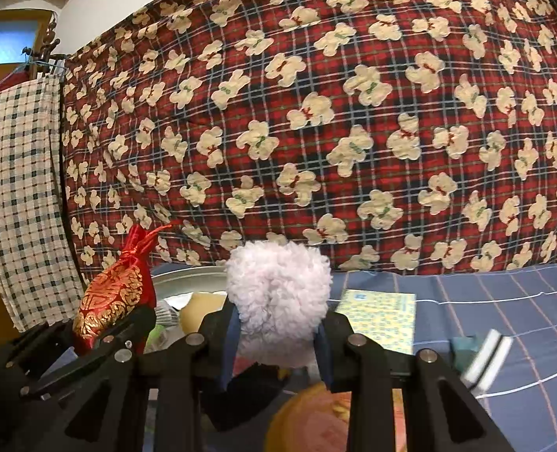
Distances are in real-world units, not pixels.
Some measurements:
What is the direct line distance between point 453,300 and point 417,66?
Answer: 38.3 centimeters.
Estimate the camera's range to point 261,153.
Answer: 40.4 centimeters.
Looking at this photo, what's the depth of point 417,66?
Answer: 28.4 centimeters.
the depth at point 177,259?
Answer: 59.3 centimeters.
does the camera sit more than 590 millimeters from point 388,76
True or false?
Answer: False.
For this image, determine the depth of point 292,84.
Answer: 35.5 centimeters.
